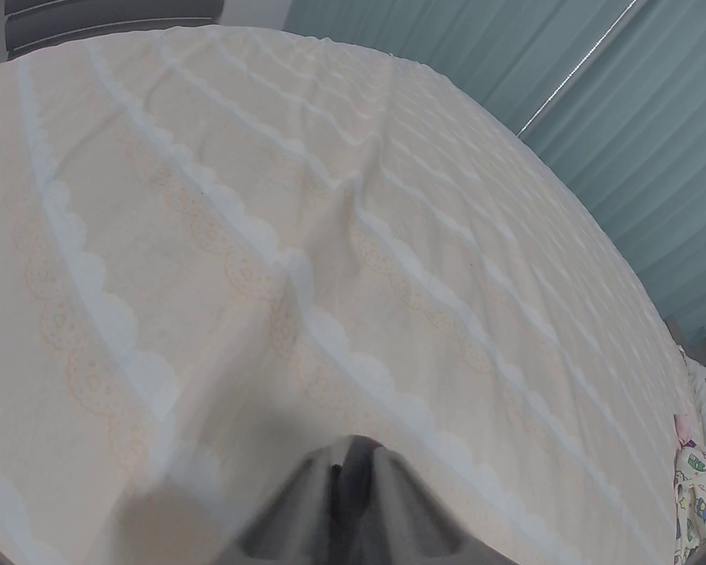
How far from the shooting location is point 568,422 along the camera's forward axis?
0.161 meters

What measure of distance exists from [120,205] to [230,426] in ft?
0.381

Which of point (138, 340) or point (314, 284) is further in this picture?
point (314, 284)

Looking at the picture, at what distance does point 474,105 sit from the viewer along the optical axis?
823 mm

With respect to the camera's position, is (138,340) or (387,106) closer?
(138,340)

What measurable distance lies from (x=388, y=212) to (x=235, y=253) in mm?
107

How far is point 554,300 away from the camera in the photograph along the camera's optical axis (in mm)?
249

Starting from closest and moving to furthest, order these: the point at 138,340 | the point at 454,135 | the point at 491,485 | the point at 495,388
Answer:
the point at 138,340 < the point at 491,485 < the point at 495,388 < the point at 454,135

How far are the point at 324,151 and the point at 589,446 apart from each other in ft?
1.034

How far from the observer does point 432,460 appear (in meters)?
0.104

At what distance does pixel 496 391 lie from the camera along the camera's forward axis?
143 millimetres

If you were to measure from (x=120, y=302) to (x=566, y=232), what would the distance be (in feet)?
1.993

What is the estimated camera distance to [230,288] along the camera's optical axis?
110 millimetres

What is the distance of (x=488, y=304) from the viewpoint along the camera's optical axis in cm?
18.4

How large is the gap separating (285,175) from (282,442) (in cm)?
14.7

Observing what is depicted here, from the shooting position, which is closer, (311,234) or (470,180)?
(311,234)

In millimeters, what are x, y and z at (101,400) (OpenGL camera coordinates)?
(-85, -38, -67)

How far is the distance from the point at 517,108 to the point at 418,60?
0.590 metres

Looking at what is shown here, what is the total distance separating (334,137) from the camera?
21.8 cm

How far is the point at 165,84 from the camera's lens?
181 mm

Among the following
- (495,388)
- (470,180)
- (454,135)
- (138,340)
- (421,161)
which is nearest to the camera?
(138,340)

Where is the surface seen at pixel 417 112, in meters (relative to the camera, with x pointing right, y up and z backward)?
(0.098, 0.263, -0.391)

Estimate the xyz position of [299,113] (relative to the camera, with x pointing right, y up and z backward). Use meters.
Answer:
(-0.047, 0.150, -0.225)
